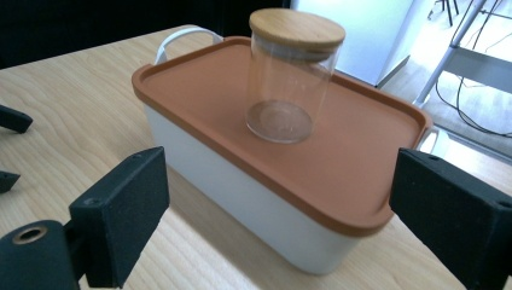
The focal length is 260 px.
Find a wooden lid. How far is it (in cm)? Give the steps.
Pixel: (297, 29)
Endpoints: (251, 20), (343, 38)
Apparent size = √((343 − 251)² + (38 − 20)²) = 94 px
Actual size ≈ 6.2 cm
Distance from the camera = focal length × actual size / apparent size = 260 × 6.2 / 94 = 17.1 cm
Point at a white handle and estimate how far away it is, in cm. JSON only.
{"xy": [185, 32], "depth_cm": 28.9}
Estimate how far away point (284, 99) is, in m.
0.191
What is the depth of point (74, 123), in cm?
33.6
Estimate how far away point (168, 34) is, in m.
0.577
